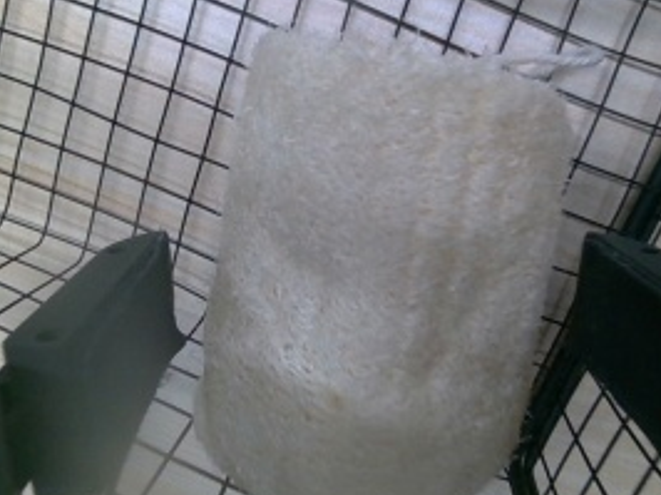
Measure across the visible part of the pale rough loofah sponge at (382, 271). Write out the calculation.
True size ≈ 5.7 cm
Edge pixels: (222, 237), (543, 306)
Size in the image = √((543 - 222)² + (306 - 237)²) = 328 px
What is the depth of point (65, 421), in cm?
6.4
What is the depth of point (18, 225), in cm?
16.1
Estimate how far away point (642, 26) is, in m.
0.122
